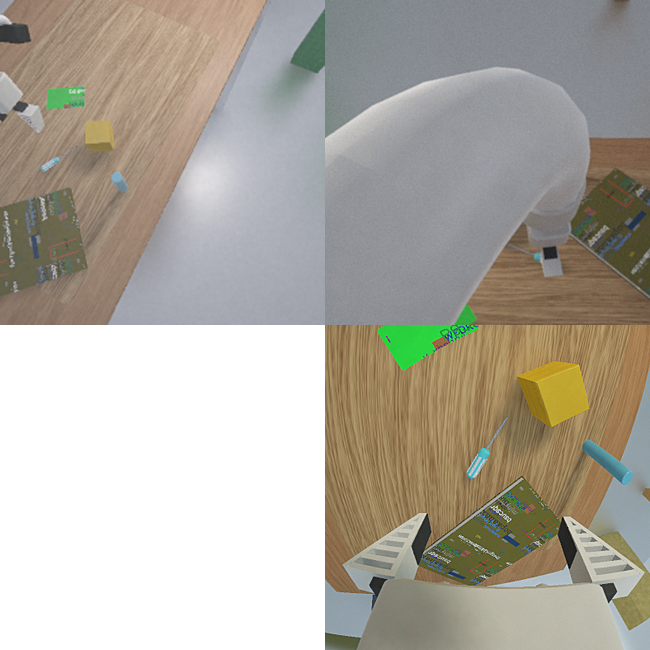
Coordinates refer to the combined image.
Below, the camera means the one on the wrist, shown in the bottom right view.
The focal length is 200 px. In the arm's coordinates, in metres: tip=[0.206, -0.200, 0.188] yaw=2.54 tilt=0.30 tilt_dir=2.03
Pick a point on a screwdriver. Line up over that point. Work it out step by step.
Screwdriver: at (482, 456)
Where the gripper would land: (466, 439)
Gap right in the picture ~ 0.016 m
Gap up in the picture ~ -0.018 m
Picture right, in the arm's axes = (cos(yaw), sin(yaw)) = (cos(2.54), sin(2.54)) = (-0.824, 0.566)
Picture up, in the arm's axes = (-sin(yaw), cos(yaw)) = (-0.566, -0.824)
Move = gap right * picture right + gap up * picture up = 0.016 * (-0.824, 0.566) + (-0.018) * (-0.566, -0.824) = (-0.003, 0.024) m
Goal = tip + move = (0.206, -0.200) + (-0.003, 0.024) = (0.203, -0.176) m
Distance to move = sqrt((-0.003)**2 + 0.024**2) = 0.024 m
Lined up before the move (within 0.02 m)? 0.024 >= 0.02, so no
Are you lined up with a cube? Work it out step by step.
Cube: at (554, 392)
Where the gripper would land: (466, 439)
Gap right in the picture ~ 0.077 m
Gap up in the picture ~ 0.063 m
Picture right, in the arm's axes = (cos(yaw), sin(yaw)) = (cos(2.54), sin(2.54)) = (-0.824, 0.566)
Picture up, in the arm's axes = (-sin(yaw), cos(yaw)) = (-0.566, -0.824)
Move = gap right * picture right + gap up * picture up = 0.077 * (-0.824, 0.566) + 0.063 * (-0.566, -0.824) = (-0.099, -0.008) m
Goal = tip + move = (0.206, -0.200) + (-0.099, -0.008) = (0.107, -0.208) m
Distance to move = sqrt((-0.099)**2 + (-0.008)**2) = 0.099 m
Lined up (within 0.02 m)? 0.099 >= 0.02, so no
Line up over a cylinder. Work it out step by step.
Cylinder: at (608, 462)
Where the gripper would land: (466, 439)
Gap right in the picture ~ 0.165 m
Gap up in the picture ~ -0.016 m
Picture right, in the arm's axes = (cos(yaw), sin(yaw)) = (cos(2.54), sin(2.54)) = (-0.824, 0.566)
Picture up, in the arm's axes = (-sin(yaw), cos(yaw)) = (-0.566, -0.824)
Move = gap right * picture right + gap up * picture up = 0.165 * (-0.824, 0.566) + (-0.016) * (-0.566, -0.824) = (-0.127, 0.107) m
Goal = tip + move = (0.206, -0.200) + (-0.127, 0.107) = (0.079, -0.093) m
Distance to move = sqrt((-0.127)**2 + 0.107**2) = 0.166 m
Lined up before the move (within 0.02 m)? 0.166 >= 0.02, so no
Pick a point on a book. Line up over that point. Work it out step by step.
Book: at (493, 536)
Where the gripper would land: (466, 439)
Gap right in the picture ~ 0.032 m
Gap up in the picture ~ -0.165 m
Picture right, in the arm's axes = (cos(yaw), sin(yaw)) = (cos(2.54), sin(2.54)) = (-0.824, 0.566)
Picture up, in the arm's axes = (-sin(yaw), cos(yaw)) = (-0.566, -0.824)
Move = gap right * picture right + gap up * picture up = 0.032 * (-0.824, 0.566) + (-0.165) * (-0.566, -0.824) = (0.067, 0.154) m
Goal = tip + move = (0.206, -0.200) + (0.067, 0.154) = (0.273, -0.046) m
Distance to move = sqrt(0.067**2 + 0.154**2) = 0.168 m
Lined up before the move (within 0.02 m)? 0.168 >= 0.02, so no
